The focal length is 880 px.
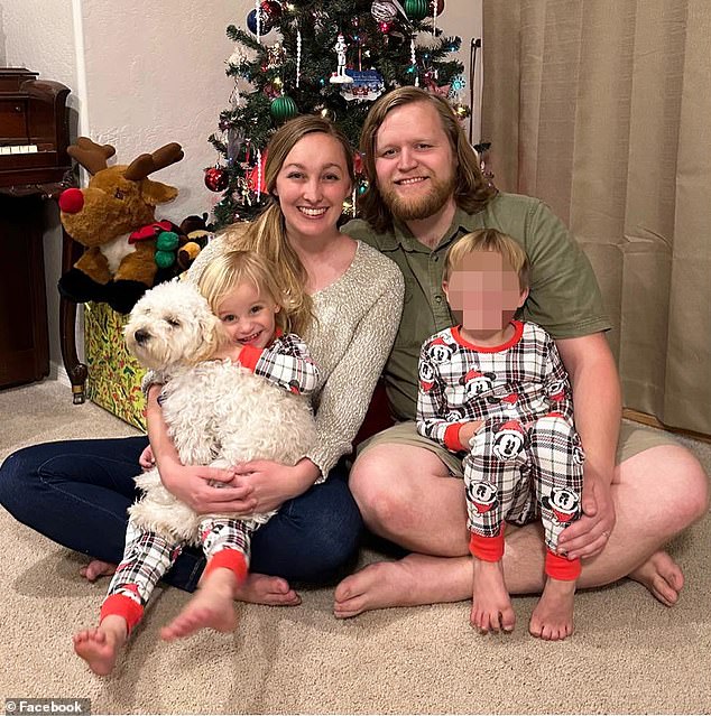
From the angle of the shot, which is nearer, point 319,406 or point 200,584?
point 200,584

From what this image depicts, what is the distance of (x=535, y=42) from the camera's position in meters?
2.96

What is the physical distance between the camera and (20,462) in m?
1.72

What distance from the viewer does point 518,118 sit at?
3.14 m

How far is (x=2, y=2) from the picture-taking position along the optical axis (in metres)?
2.96

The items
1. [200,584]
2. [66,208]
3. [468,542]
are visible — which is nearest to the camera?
[200,584]

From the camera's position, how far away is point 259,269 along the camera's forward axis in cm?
164

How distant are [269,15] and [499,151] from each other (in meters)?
1.09

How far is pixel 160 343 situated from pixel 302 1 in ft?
4.37

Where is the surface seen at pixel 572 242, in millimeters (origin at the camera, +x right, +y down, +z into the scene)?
(452, -241, 1828)

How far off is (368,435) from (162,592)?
2.14 ft

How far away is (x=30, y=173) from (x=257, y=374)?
4.83ft

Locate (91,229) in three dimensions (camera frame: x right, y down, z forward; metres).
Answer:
(-0.77, -0.38, 2.56)

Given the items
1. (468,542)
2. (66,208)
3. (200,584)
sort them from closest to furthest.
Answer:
1. (200,584)
2. (468,542)
3. (66,208)

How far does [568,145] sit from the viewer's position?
114 inches

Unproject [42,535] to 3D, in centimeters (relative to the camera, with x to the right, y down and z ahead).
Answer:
(-69, 39, 193)

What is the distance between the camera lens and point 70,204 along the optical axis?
8.29 feet

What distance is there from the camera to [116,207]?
2.56 metres

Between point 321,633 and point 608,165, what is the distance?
5.87ft

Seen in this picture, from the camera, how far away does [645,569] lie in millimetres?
1752

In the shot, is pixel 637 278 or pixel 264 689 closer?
pixel 264 689

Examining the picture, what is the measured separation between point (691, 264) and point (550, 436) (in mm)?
1225
